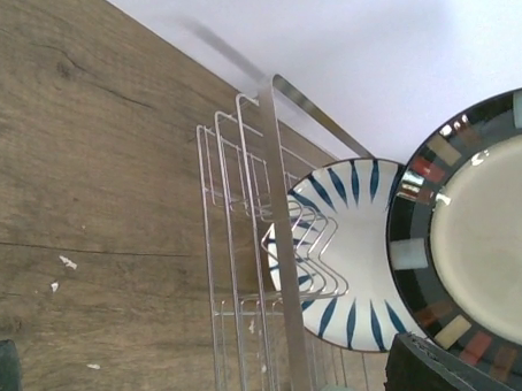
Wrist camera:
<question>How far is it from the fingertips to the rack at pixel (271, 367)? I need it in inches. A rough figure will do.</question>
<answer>16 inches.</answer>
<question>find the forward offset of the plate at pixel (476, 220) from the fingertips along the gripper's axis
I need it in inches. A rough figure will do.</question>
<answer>9 inches.</answer>
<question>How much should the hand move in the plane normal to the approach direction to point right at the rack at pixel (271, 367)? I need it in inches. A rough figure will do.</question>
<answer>Right 3 inches and down 11 inches.</answer>
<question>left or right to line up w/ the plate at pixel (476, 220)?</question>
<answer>Right.</answer>
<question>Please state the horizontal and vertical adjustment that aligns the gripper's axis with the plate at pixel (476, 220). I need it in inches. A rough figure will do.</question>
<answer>Right 8 inches and down 3 inches.</answer>
